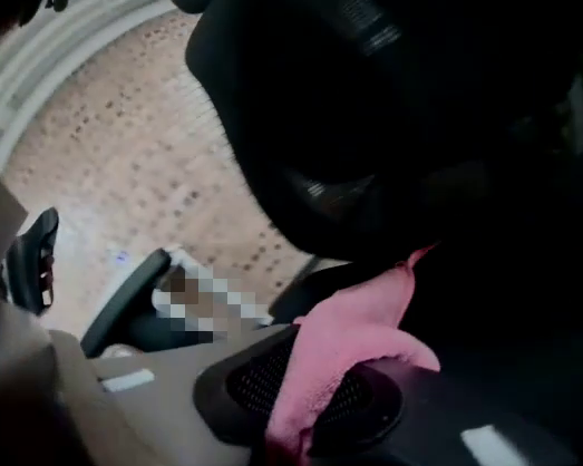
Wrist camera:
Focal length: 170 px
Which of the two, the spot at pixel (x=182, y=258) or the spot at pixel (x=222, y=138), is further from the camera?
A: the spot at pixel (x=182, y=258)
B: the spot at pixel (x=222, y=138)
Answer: B: the spot at pixel (x=222, y=138)
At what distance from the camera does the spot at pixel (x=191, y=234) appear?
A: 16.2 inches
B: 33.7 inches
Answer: B: 33.7 inches
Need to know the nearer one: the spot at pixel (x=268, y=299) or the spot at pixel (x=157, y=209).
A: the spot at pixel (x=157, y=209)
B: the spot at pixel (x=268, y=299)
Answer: A: the spot at pixel (x=157, y=209)
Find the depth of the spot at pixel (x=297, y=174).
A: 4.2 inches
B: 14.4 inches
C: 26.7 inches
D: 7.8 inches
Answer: D: 7.8 inches
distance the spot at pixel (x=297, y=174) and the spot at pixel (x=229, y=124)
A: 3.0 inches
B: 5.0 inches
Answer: B: 5.0 inches
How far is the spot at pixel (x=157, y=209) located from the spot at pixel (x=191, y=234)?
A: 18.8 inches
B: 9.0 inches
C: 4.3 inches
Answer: B: 9.0 inches
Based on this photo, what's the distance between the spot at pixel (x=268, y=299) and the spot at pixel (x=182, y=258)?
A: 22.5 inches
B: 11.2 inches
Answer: A: 22.5 inches
